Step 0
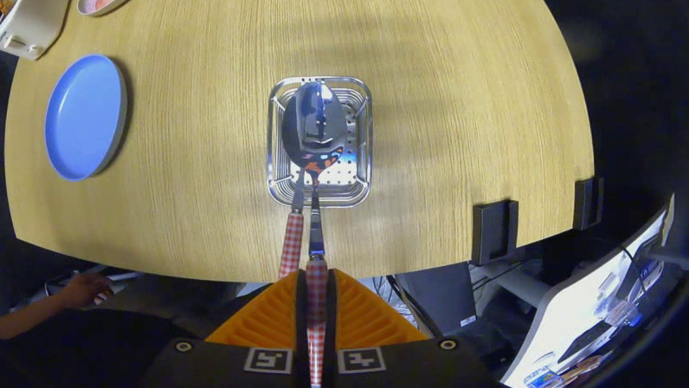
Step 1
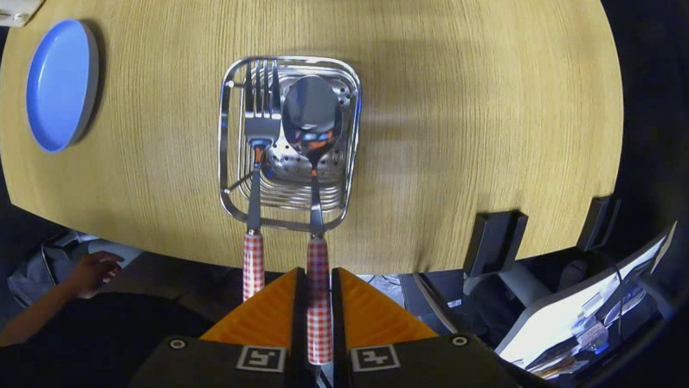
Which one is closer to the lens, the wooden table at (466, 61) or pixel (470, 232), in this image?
The wooden table at (466, 61) is closest.

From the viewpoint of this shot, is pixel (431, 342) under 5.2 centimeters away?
Nope

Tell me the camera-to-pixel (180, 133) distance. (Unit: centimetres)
About 23.7 centimeters.

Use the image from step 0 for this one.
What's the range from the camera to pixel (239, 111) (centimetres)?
Roughly 27.9 centimeters.

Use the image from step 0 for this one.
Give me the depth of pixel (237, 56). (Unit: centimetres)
26.9 centimeters.

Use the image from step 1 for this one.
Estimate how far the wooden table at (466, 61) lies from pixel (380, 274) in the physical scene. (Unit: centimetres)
Roughly 25.1 centimeters in a straight line.

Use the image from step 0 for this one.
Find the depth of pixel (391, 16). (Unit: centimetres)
Looks like 26.5 centimeters.

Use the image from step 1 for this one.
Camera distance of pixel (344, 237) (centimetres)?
Close to 27.2 centimeters.

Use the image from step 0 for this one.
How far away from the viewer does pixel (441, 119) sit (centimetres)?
Roughly 28.4 centimeters.

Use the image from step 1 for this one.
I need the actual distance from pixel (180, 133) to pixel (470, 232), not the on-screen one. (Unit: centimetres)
That's roughly 31.0 centimeters.

